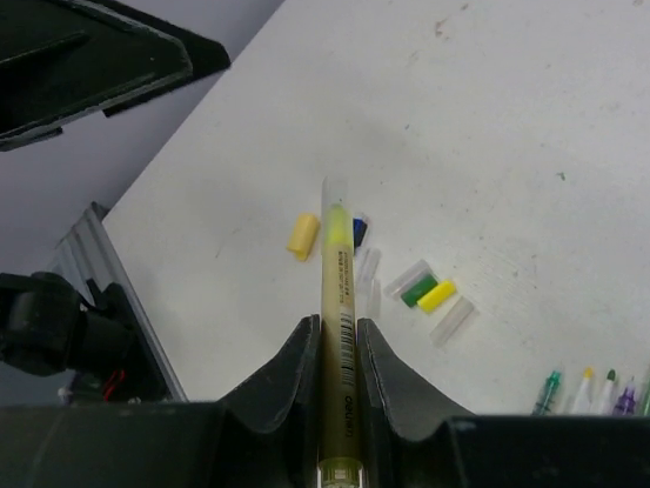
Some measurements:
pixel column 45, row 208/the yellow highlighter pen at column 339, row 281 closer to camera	the yellow highlighter pen at column 339, row 281
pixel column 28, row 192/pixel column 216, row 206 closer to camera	pixel column 216, row 206
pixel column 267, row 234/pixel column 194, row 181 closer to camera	pixel column 267, row 234
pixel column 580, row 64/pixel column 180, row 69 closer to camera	pixel column 180, row 69
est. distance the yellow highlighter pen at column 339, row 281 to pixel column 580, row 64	355 mm
